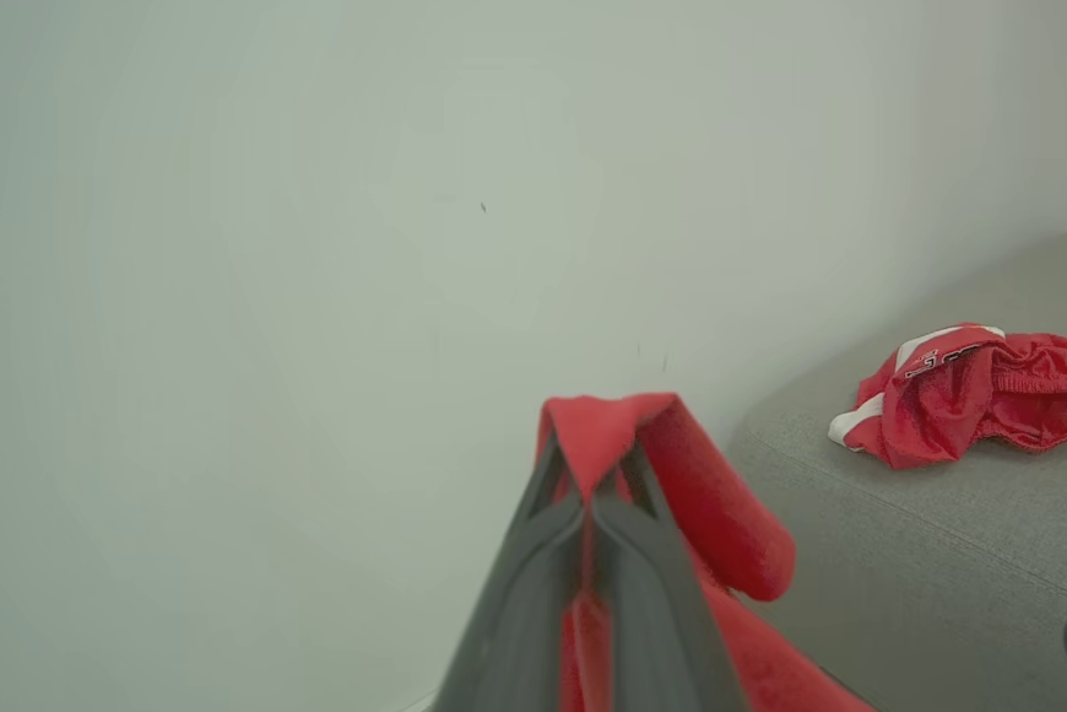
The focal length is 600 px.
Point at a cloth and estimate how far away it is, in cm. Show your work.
Position in the image: (971, 383)
Edges: (958, 326), (973, 444)
Span in pixels = √((973 - 958)² + (444 - 326)²) = 119 px
Actual span ≈ 10.2 cm
Depth = focal length · actual span / span in pixels = 600 · 10.2 / 119 = 51.4 cm
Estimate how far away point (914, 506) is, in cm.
50.3
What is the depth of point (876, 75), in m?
0.804
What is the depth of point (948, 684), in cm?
48.8
